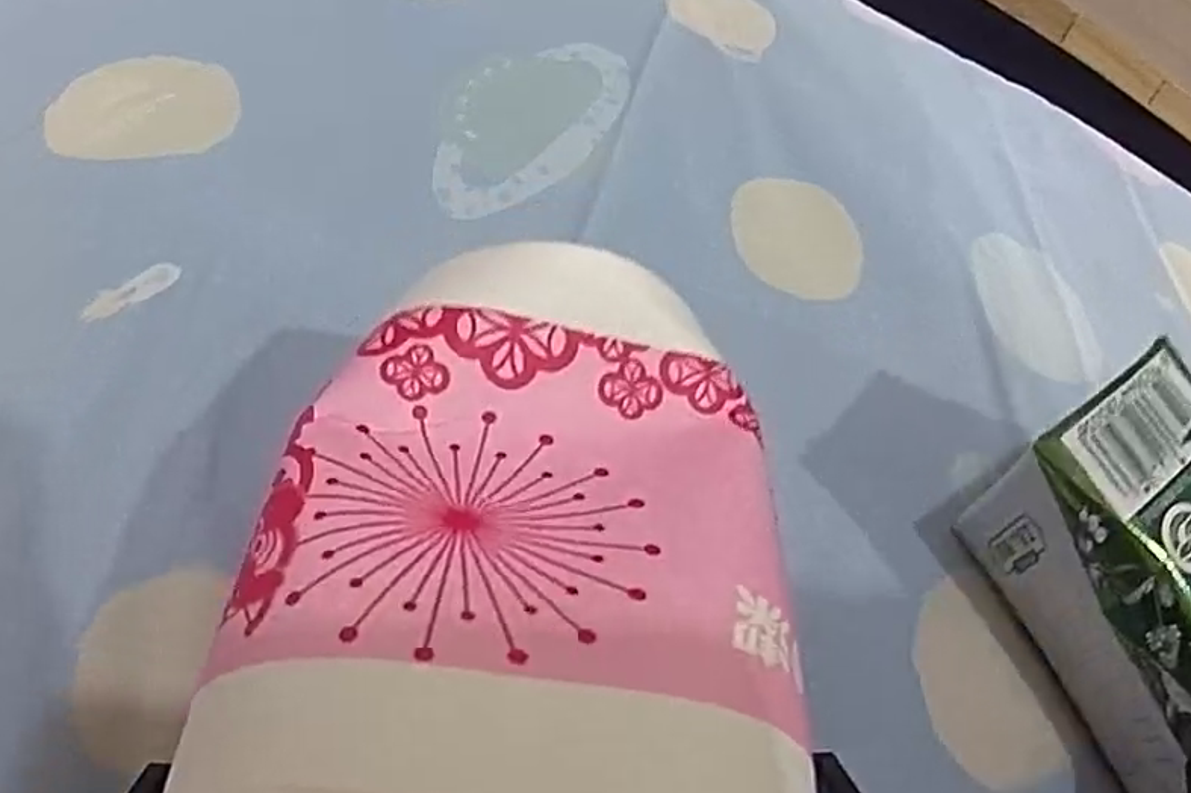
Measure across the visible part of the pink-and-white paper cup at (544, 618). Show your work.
Physical span ≈ 6.5 cm
Edge pixels: (199, 683), (781, 575)
Span in pixels = √((781 - 199)² + (683 - 575)²) = 592 px
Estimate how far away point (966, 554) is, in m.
0.171
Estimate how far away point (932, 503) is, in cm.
17.5
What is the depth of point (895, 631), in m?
0.161
